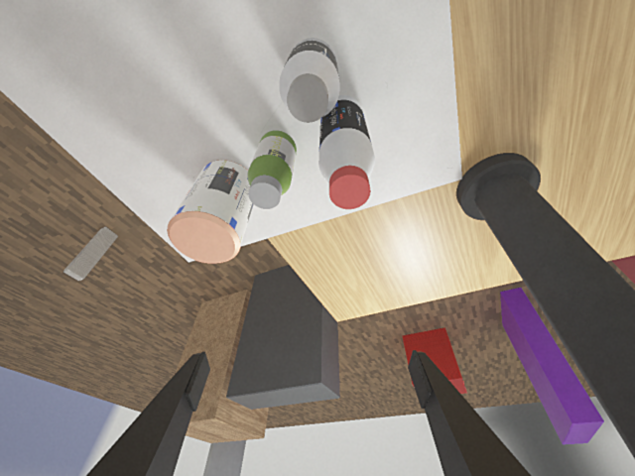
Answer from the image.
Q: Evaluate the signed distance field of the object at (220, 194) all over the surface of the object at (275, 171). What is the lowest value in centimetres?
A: 2.6 centimetres.
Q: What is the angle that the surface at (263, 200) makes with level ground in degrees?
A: 0°.
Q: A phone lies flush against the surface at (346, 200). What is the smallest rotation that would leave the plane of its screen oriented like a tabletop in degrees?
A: 0°.
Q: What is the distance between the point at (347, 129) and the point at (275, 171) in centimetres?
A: 7.9 centimetres.
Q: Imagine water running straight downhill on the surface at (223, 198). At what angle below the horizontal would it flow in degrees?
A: 90°.
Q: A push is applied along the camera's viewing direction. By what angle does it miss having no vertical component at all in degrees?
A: 46°.
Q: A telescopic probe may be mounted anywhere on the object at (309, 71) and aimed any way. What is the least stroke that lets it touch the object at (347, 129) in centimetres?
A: 0.9 centimetres.
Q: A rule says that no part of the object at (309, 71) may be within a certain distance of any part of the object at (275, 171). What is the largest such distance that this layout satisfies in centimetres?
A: 4.8 centimetres.
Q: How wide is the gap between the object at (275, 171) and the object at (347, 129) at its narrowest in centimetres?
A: 3.7 centimetres.
